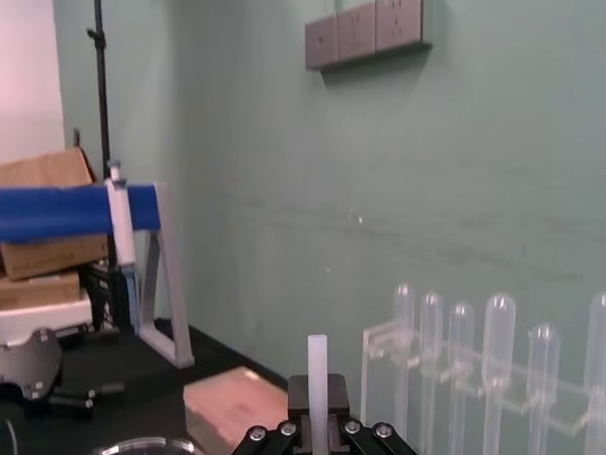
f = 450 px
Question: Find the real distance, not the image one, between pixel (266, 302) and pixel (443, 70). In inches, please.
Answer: 26 inches.

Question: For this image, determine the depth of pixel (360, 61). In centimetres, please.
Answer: 80 centimetres.

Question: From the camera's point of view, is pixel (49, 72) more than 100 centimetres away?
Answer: Yes.

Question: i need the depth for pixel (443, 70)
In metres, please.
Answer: 0.70 metres.

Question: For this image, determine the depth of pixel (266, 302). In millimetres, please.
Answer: 1112 millimetres.

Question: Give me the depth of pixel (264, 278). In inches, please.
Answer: 44 inches.

